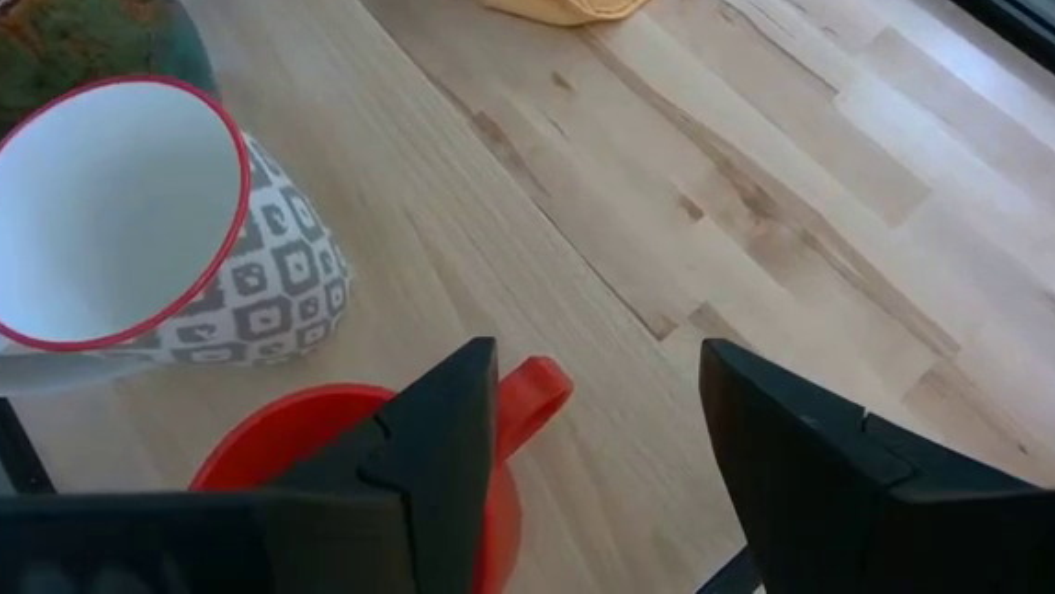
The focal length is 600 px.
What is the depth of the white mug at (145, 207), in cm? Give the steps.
Real span: about 8.7 cm
Endpoints: (129, 77), (164, 360)
Span in the image = sqrt((164 - 129)^2 + (360 - 77)^2) = 285 px
Distance from the camera = focal length * real span / span in the image = 600 * 8.7 / 285 = 18.3 cm
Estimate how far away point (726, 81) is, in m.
0.460
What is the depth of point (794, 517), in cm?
7.6
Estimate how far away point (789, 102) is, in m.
0.451
